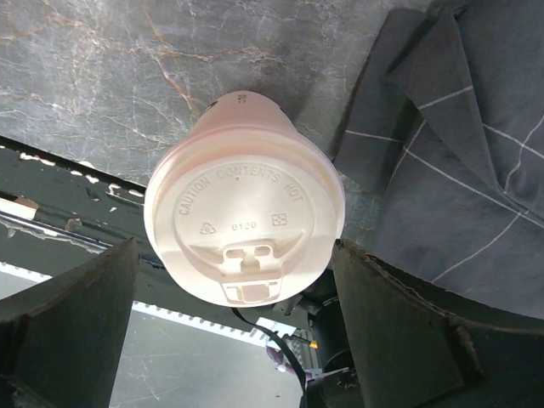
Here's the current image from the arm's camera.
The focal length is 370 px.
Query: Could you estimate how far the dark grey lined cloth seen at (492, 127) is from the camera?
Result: About 21.4 cm
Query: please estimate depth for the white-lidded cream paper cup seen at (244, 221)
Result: About 15.3 cm
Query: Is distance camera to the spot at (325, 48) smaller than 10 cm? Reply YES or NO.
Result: NO
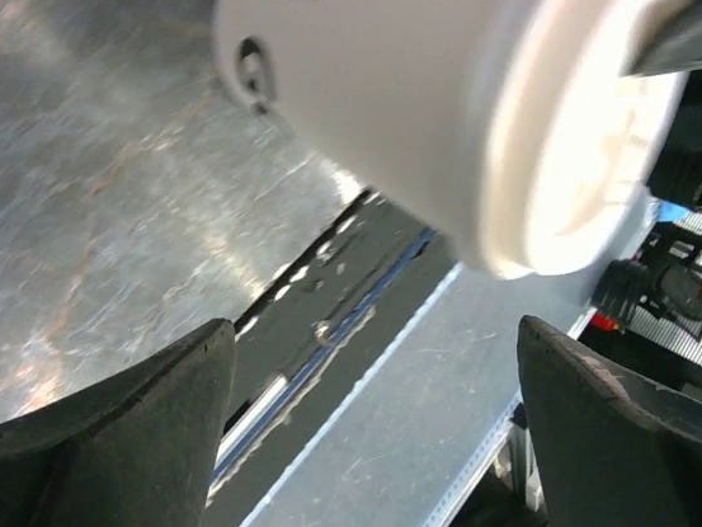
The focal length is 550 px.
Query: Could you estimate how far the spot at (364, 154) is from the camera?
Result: About 13.9 cm
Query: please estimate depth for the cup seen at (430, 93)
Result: About 11.3 cm
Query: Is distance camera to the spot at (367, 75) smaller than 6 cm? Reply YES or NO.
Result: NO
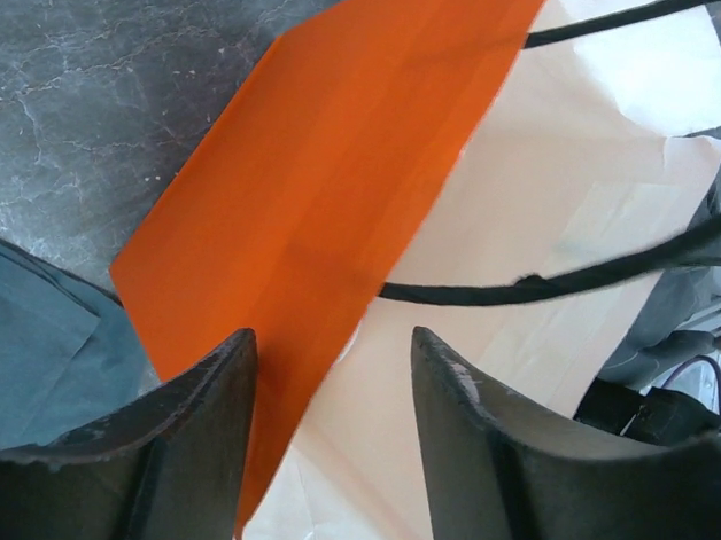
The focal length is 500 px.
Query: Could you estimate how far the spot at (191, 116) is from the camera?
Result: About 34.6 cm
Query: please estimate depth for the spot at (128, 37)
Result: About 31.7 cm
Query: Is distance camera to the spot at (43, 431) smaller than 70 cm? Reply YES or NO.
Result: YES
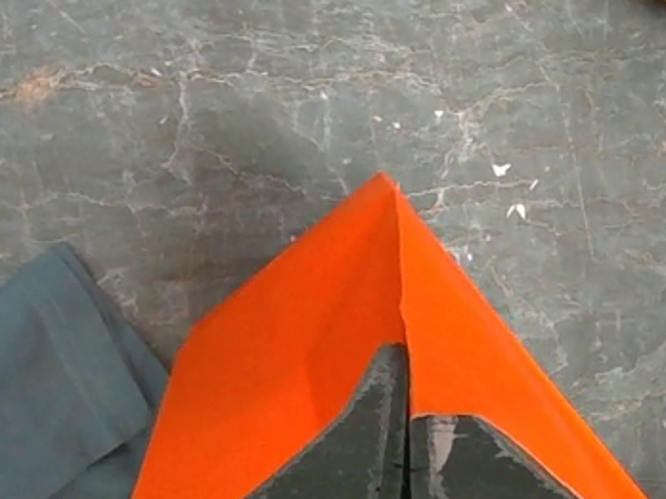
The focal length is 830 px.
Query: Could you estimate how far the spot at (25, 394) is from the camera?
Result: About 33.0 cm
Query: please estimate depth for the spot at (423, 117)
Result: About 42.8 cm
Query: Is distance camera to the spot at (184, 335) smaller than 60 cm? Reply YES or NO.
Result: YES
